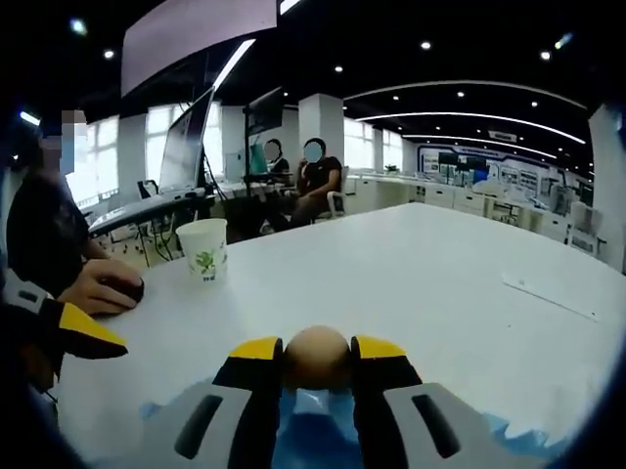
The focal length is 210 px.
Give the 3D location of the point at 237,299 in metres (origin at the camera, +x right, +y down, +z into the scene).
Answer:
(-0.095, 0.069, 0.231)

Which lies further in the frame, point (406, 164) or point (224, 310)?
point (406, 164)

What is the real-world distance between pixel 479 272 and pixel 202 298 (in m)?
0.419

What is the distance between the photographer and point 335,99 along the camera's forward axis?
12.291 feet

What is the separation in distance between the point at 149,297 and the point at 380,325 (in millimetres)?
301

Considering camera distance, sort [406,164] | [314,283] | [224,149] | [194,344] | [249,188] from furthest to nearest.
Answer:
1. [406,164]
2. [224,149]
3. [249,188]
4. [314,283]
5. [194,344]

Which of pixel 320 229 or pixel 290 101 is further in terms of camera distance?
pixel 290 101

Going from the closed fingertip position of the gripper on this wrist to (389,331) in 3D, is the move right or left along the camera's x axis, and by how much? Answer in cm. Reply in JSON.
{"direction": "right", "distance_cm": 6.0}

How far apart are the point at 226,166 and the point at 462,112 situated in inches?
212.57

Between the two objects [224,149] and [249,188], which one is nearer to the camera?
[249,188]

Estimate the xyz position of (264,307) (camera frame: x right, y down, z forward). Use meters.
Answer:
(-0.058, 0.073, 0.220)

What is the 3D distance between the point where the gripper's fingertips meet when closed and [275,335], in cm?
7.8

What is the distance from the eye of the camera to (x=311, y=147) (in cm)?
203.1

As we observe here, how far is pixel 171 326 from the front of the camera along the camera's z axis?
172 millimetres

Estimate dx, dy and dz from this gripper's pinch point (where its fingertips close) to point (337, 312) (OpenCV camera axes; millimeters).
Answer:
(12, 19, 84)

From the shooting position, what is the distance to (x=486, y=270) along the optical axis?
0.266 m

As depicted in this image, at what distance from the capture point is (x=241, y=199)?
6.113ft

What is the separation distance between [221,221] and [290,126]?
5.170 metres

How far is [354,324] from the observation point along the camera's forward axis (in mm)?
191

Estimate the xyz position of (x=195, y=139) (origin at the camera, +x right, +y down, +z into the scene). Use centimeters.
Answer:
(-27.0, -23.1, 36.3)

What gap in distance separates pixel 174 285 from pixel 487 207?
2.793 metres

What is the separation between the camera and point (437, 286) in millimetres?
241

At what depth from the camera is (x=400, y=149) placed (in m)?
5.278

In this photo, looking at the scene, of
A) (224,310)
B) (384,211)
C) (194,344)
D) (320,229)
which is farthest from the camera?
(384,211)

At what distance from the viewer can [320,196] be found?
1.770 meters

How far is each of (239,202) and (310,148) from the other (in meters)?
0.937

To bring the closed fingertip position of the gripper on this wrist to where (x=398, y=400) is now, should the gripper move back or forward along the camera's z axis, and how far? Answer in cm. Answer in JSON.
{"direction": "back", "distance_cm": 8.0}
